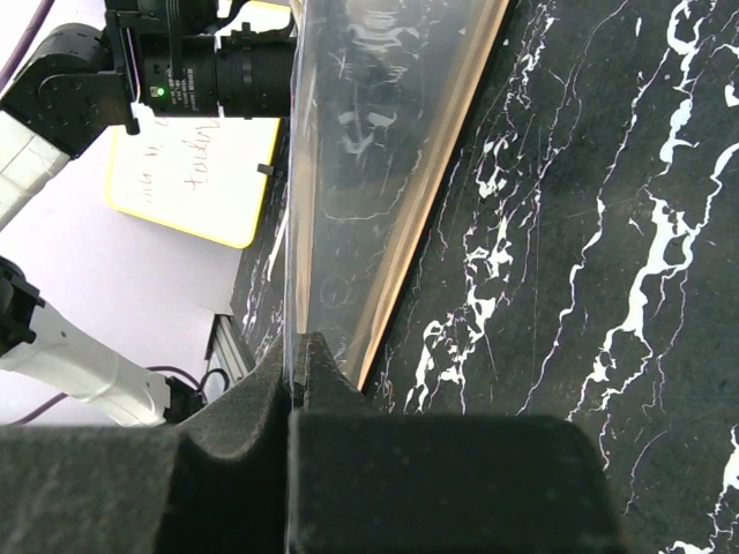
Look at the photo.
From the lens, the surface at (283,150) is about 0.734 m away.
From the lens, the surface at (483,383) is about 0.317 m away.
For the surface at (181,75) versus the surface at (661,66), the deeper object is the surface at (181,75).
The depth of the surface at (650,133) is 0.253 m.
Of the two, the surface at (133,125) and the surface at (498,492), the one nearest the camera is the surface at (498,492).
